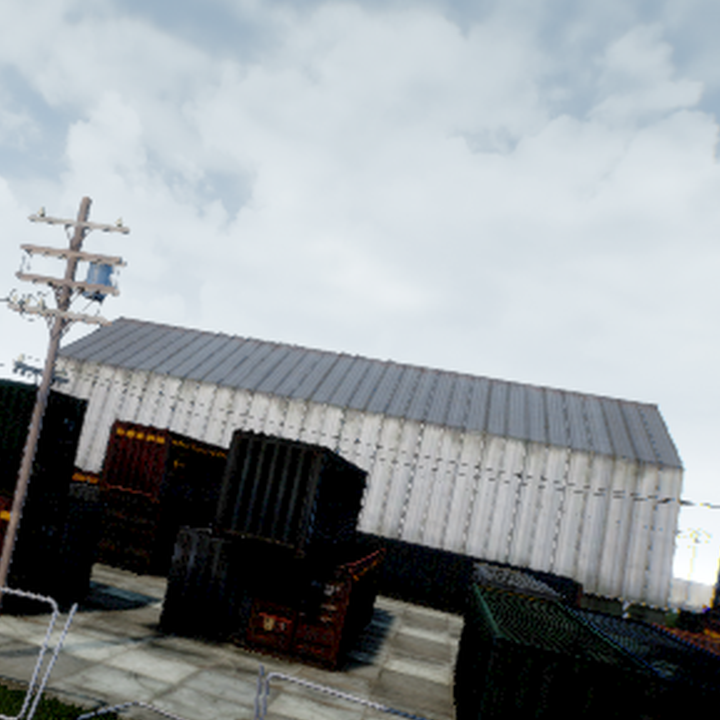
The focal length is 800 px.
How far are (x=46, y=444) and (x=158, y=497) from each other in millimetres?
11450

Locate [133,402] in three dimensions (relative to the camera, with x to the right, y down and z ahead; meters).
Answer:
(-18.11, 3.72, 60.90)

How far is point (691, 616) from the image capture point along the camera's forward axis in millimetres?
35860

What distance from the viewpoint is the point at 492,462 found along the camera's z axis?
57.7 m

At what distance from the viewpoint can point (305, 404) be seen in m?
60.1

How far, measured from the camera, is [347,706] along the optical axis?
18226 mm

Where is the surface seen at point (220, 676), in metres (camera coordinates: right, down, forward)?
(-3.37, 7.68, 18.10)

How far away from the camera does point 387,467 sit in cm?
5783

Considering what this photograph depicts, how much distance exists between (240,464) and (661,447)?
46061 mm

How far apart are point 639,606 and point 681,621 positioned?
1714 cm

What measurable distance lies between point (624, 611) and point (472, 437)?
14975mm

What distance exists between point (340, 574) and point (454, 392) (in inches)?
1773

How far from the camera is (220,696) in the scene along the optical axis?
16.5 metres

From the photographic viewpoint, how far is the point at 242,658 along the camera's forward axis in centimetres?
2045

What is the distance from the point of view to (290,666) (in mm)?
20910

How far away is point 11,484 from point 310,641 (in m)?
9.19

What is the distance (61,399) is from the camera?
2046 centimetres

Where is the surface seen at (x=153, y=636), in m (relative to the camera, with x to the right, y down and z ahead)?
(-5.68, 7.68, 20.52)
